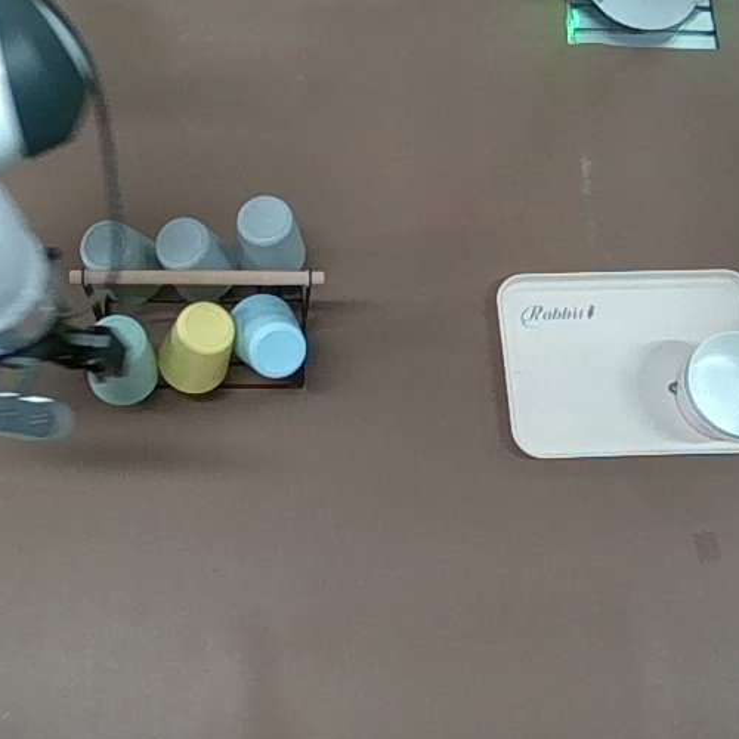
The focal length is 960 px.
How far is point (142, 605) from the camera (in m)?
1.028
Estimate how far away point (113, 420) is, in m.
1.096
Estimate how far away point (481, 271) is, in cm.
115.3
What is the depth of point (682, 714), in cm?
99.3
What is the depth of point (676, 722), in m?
0.986
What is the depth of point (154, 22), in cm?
125.9
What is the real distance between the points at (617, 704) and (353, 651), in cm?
27.5
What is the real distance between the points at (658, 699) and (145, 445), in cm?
60.1
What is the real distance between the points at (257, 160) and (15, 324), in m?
0.630
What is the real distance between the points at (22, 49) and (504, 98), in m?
0.818
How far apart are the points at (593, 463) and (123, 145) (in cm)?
67.7
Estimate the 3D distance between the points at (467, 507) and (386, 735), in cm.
25.5
